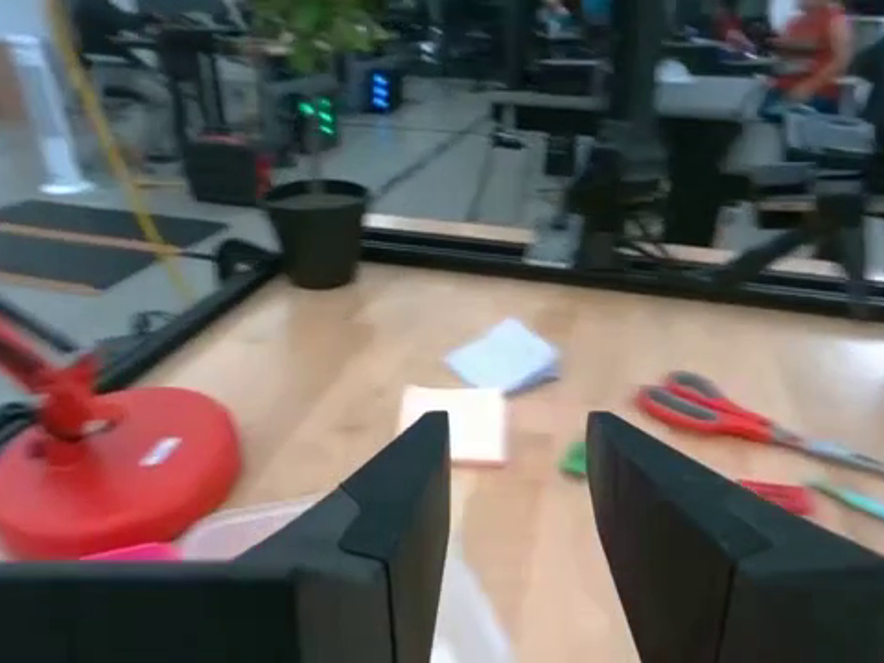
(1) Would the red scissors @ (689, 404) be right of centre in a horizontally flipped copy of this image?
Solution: no
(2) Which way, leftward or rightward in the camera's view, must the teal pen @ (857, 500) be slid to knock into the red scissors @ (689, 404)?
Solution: leftward
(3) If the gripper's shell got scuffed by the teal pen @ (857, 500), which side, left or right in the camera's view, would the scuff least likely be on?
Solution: left
